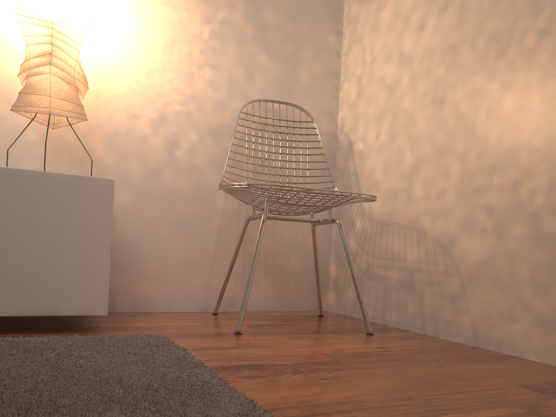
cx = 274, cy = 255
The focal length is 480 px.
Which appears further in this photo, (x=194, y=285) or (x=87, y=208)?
(x=194, y=285)

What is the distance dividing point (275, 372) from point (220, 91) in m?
1.35

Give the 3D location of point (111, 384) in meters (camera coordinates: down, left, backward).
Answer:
(0.21, 0.27, -0.79)

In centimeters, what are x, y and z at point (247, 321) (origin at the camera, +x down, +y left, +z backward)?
(24, 10, -175)

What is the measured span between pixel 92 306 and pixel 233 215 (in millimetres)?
807

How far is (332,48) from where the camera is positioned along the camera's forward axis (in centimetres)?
221

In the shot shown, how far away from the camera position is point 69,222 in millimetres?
1320

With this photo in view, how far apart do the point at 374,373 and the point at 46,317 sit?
3.66ft

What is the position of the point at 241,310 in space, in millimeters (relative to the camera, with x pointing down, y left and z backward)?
(171, 101, -1487)

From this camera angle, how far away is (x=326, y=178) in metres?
2.21

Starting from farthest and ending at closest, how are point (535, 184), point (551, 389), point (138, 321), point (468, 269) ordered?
1. point (138, 321)
2. point (468, 269)
3. point (535, 184)
4. point (551, 389)

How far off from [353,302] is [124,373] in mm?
1329

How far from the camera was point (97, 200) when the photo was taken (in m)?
1.35

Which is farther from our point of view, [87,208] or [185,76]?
[185,76]

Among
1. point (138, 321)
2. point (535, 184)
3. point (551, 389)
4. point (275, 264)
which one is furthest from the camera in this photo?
point (275, 264)

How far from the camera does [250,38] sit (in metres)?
2.03

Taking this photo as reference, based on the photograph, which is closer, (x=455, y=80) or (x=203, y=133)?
(x=455, y=80)

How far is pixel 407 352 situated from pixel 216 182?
3.47 ft

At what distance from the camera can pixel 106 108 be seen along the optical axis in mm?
1783

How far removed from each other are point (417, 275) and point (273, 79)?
105cm

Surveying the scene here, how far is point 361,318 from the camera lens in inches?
78.9

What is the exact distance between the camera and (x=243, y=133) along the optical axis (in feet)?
6.33

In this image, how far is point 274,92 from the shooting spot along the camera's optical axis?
82.0 inches
